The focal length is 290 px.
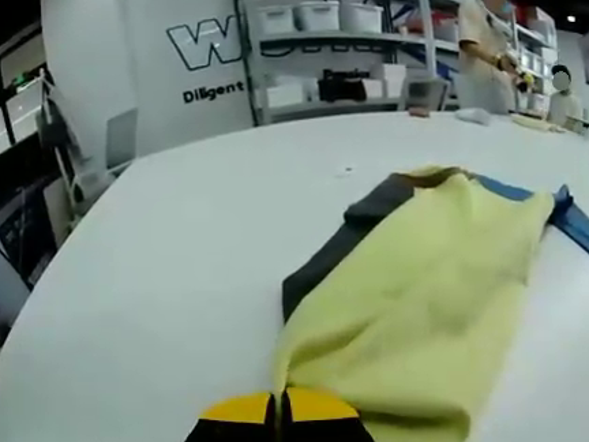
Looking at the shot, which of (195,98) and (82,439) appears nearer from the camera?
(82,439)

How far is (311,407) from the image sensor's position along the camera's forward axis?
8.5 centimetres

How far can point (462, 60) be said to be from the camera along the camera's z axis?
121.0cm

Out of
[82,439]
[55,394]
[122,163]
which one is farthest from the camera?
[122,163]

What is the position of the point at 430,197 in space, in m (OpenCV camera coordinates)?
(0.147, -0.029, 0.289)

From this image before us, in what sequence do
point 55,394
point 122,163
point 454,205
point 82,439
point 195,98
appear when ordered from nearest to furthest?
point 82,439 < point 55,394 < point 454,205 < point 122,163 < point 195,98

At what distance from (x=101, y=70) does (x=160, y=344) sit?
240.6 centimetres

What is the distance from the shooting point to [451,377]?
11.9 cm

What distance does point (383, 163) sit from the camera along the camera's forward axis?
46.9 cm

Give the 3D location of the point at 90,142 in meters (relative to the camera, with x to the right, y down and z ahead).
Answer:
(-1.574, -0.681, 1.807)

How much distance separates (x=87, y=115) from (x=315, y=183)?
224.1cm

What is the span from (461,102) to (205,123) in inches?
79.24

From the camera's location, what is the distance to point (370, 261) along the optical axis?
7.92 inches

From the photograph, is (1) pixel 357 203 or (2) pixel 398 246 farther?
(1) pixel 357 203

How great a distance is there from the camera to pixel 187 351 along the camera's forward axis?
17.3cm

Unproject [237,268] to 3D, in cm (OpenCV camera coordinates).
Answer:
(-5.1, 4.2, 25.3)

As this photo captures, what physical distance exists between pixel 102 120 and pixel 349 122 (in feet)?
6.41

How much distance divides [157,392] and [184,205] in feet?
0.99

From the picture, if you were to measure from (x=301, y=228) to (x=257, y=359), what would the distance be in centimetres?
16.2

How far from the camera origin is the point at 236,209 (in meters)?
0.36

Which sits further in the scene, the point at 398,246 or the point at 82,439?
the point at 398,246

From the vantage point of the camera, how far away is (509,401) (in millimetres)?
107

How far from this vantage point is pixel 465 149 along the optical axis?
1.785ft
